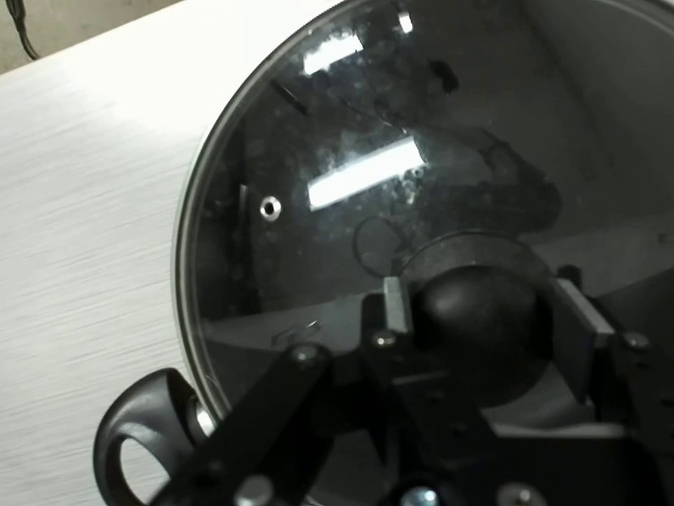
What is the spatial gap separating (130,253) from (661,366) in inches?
12.31

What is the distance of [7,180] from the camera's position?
1.158 feet

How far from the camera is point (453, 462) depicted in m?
0.079

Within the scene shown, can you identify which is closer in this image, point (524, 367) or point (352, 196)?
point (524, 367)

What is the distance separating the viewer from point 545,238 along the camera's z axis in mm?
178

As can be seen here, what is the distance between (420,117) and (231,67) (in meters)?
0.164

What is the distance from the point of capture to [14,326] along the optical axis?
37.3 cm

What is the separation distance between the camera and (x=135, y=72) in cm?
32.2

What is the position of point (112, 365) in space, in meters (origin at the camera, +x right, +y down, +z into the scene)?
(-0.151, 0.076, 0.363)

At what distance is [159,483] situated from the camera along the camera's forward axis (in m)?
0.376

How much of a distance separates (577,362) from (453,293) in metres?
0.039

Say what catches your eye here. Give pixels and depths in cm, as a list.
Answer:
- black knob (477, 322): 14.5 cm
- lid (491, 162): 18.2 cm

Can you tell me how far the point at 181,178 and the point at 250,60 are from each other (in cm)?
8.4

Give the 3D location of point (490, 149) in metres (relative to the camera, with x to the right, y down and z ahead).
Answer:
(0.055, -0.037, 0.182)

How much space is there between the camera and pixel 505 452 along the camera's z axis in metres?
0.080

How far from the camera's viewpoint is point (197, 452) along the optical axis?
9.1cm

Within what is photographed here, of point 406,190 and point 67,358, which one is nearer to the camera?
point 406,190
